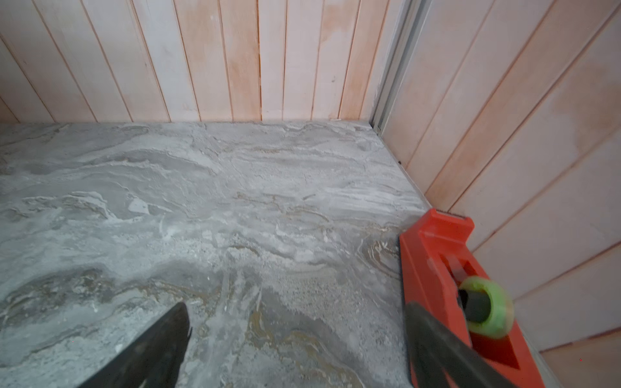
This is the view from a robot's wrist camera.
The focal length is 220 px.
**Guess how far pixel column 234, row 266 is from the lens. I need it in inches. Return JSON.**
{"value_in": 9.7}

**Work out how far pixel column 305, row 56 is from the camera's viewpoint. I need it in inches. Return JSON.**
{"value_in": 17.3}

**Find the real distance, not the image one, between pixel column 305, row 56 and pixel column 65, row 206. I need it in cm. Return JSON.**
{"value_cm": 45.1}

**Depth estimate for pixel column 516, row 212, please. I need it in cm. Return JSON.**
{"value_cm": 27.3}

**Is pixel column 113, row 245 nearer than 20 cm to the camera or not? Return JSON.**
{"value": false}

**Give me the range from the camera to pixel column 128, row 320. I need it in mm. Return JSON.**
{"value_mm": 205}

